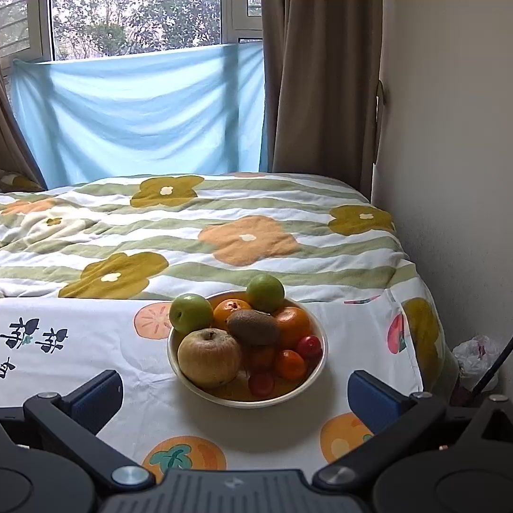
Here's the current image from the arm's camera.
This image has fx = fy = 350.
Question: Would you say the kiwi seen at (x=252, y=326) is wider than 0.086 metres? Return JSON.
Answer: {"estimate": false}

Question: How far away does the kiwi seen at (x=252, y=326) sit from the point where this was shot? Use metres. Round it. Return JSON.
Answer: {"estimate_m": 0.40}

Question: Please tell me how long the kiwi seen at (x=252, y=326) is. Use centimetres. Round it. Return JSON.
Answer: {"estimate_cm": 6}

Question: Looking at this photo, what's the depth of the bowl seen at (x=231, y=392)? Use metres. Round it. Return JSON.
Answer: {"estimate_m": 0.40}

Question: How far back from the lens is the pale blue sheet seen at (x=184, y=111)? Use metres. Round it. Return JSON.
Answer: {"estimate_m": 1.53}

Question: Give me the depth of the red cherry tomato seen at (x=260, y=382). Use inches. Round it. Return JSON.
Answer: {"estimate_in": 15}

